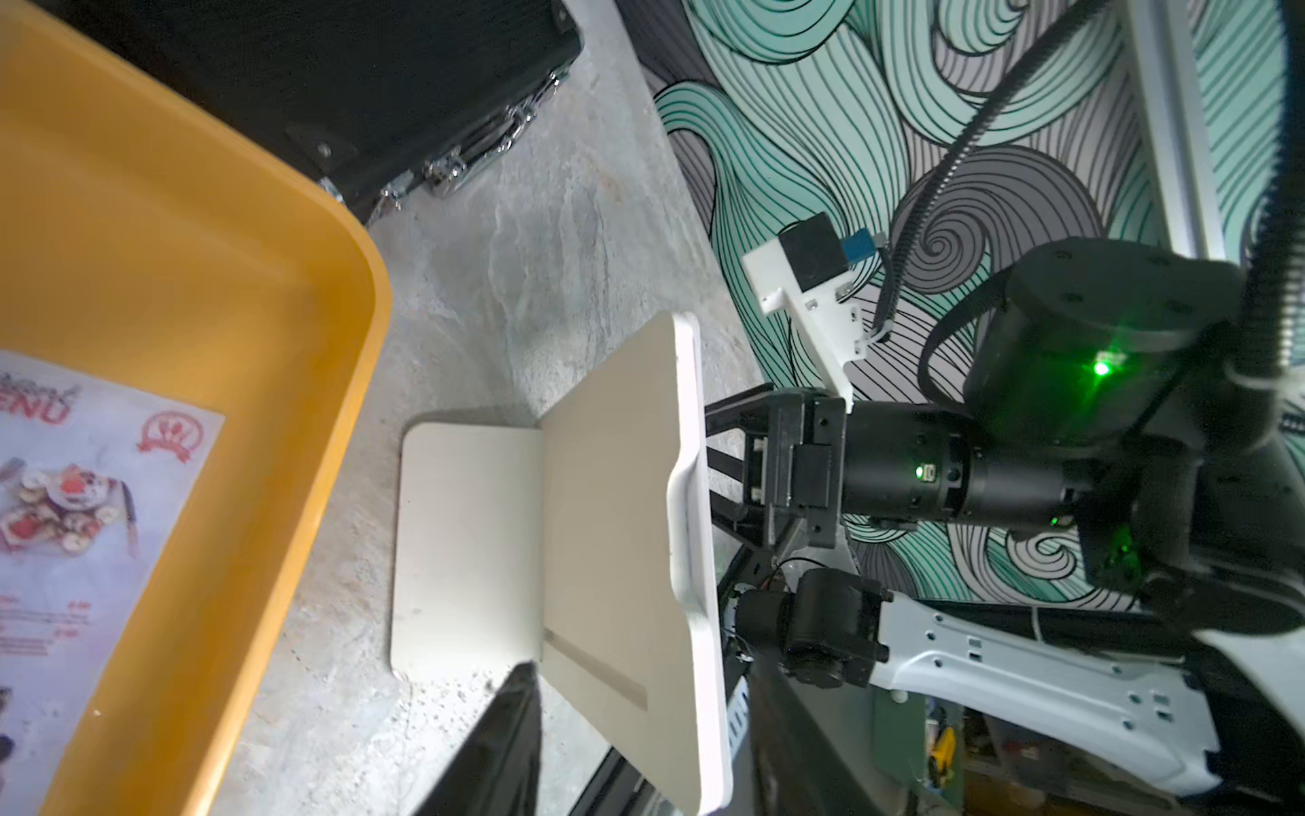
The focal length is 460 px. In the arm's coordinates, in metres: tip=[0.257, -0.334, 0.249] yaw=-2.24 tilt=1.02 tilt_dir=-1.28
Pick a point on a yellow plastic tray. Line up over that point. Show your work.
Yellow plastic tray: at (192, 276)
Where the gripper would land: (356, 608)
Error right in the image: about -0.102 m
Error up in the image: about 0.155 m
Image right, in the arm's axes = (cos(yaw), sin(yaw)) = (cos(-2.24), sin(-2.24)) = (-0.620, -0.784)
Image up, in the arm's axes = (-sin(yaw), cos(yaw)) = (0.784, -0.620)
Move = error right * image right + error up * image up = -0.102 * (-0.620, -0.784) + 0.155 * (0.784, -0.620) = (0.185, -0.016) m
New position = tip + move = (0.257, -0.334) + (0.185, -0.016) = (0.442, -0.350) m
Length of the move = sqrt(0.185^2 + (-0.016)^2) = 0.186 m
Lined up already (within 0.02 m)? 0.186 >= 0.02, so no
